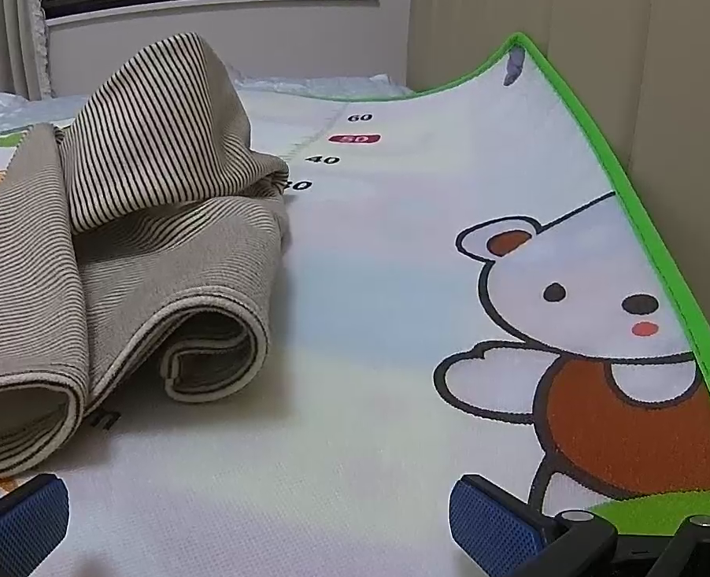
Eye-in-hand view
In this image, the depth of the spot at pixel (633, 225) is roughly 31.3 centimeters.
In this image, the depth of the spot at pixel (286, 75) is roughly 210.7 centimeters.
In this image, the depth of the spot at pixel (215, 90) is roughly 35.8 centimeters.
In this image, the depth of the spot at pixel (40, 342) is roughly 20.5 centimeters.
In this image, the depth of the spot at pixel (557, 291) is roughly 29.0 centimeters.
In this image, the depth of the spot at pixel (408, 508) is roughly 17.3 centimeters.
